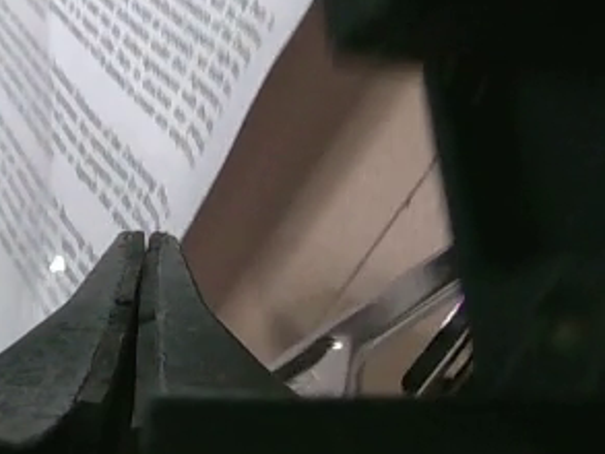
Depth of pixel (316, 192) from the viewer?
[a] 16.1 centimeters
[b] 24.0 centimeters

a

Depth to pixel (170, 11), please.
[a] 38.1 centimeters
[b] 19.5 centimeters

b

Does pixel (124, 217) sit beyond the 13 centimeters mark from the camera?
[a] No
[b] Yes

b

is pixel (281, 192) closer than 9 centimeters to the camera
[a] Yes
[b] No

b

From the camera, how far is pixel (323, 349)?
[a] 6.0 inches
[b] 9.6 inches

a

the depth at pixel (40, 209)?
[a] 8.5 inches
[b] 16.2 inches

a

